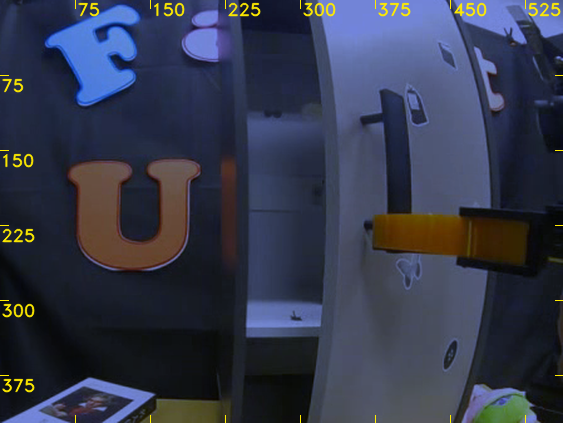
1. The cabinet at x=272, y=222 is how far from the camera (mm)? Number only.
774
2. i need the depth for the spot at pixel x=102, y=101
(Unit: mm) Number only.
900
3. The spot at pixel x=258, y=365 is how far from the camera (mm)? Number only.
747
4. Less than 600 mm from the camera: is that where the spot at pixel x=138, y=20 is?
No.
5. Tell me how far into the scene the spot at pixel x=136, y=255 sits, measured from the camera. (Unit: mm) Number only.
886
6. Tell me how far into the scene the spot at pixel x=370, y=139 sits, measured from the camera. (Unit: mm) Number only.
350
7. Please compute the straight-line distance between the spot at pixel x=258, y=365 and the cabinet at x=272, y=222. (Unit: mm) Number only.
324
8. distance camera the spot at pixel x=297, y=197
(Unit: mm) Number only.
789
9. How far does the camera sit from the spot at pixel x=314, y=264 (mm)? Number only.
783
